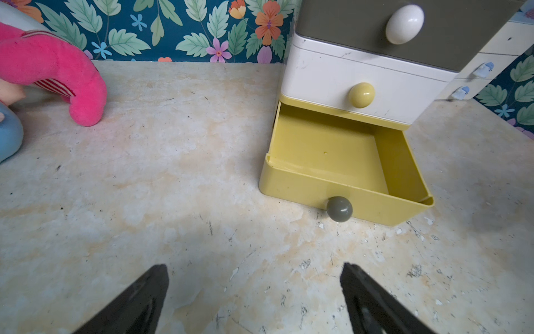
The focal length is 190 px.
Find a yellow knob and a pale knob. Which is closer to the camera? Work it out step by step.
Yellow knob: at (362, 92), depth ≈ 22.6 cm
Pale knob: at (405, 23), depth ≈ 17.3 cm
Compare the depths: 17.3 < 22.6
Answer: pale knob
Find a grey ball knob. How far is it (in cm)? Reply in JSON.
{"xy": [338, 206], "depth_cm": 21.6}
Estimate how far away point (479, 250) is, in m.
0.26
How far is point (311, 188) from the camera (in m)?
0.23
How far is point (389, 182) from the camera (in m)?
0.28
